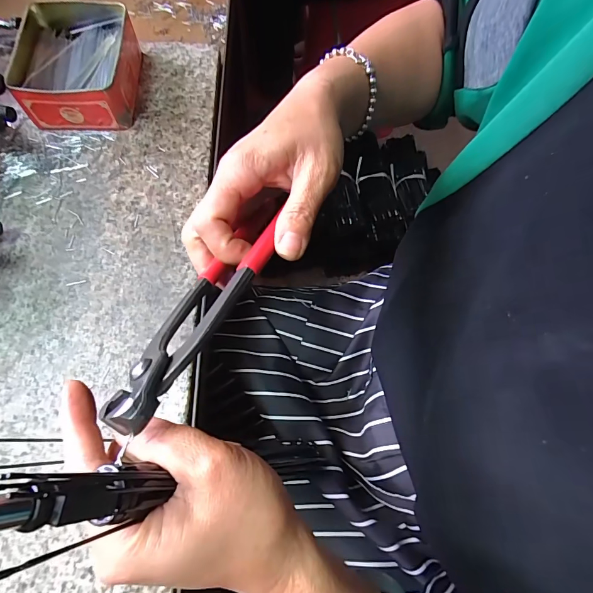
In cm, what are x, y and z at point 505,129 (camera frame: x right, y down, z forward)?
(13.7, -11.0, 24.4)

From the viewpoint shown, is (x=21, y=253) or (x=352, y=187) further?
(x=352, y=187)

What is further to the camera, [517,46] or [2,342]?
[2,342]

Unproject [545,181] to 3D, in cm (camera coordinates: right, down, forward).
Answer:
(13.9, -6.4, 20.9)

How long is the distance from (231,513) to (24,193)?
348 millimetres

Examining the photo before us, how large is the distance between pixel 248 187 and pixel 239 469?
0.462 feet

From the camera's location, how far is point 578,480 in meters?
0.166

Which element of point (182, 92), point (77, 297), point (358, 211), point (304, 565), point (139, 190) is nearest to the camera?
point (304, 565)

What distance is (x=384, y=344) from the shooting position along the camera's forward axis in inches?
13.47

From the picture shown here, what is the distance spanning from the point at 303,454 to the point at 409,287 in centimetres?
19.4

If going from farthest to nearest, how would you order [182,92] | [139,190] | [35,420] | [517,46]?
[182,92]
[139,190]
[35,420]
[517,46]

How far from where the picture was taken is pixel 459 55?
0.292m

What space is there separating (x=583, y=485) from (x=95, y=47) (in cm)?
51.3

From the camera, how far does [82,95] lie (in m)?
0.319

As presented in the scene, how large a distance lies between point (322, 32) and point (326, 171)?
1224 mm

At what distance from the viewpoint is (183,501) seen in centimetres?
14.8

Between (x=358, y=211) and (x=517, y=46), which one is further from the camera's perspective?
(x=358, y=211)

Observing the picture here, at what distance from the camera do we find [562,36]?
8.44 inches

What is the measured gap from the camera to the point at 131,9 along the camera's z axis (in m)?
0.456

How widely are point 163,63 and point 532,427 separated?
1.527 feet

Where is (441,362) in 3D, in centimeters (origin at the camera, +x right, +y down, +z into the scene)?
(9.8, 4.4, 25.0)

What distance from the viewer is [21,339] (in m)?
0.291

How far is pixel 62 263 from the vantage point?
0.314 meters
